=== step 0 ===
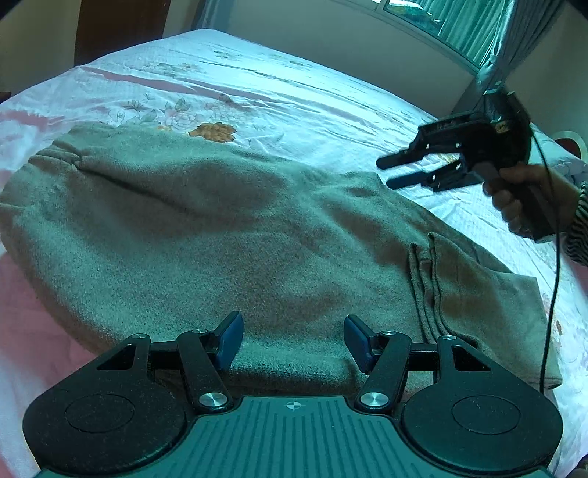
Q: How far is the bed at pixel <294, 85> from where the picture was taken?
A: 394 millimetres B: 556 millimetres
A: B
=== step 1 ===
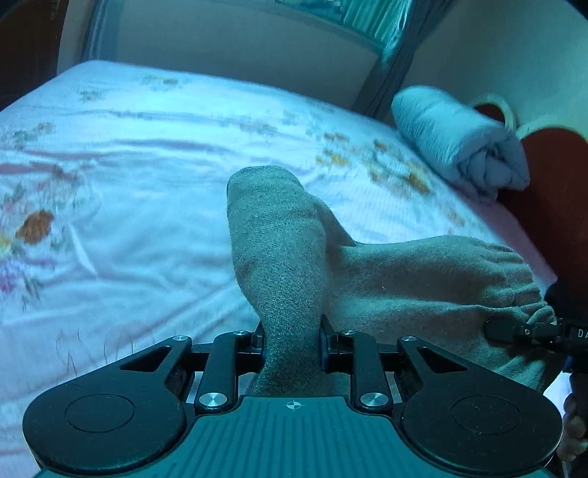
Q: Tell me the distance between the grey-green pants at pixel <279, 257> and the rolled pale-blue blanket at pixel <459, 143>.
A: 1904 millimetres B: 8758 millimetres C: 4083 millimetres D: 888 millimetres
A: D
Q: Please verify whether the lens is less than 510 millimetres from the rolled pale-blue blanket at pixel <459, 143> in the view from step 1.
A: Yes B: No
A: B
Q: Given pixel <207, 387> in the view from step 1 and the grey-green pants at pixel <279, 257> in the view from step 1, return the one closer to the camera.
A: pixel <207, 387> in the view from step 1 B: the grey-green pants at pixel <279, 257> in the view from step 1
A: A
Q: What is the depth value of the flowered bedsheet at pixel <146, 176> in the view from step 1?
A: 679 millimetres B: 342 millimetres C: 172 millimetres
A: B
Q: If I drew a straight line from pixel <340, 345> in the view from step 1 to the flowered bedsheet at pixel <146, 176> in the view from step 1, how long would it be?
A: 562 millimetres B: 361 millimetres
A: B
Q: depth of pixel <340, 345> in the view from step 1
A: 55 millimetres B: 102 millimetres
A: B
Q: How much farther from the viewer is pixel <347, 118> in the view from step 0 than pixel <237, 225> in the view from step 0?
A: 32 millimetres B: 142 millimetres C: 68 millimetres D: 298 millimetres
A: D
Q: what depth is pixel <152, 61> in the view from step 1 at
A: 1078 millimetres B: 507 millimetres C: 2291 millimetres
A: A
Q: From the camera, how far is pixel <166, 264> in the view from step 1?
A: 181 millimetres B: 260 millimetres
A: B
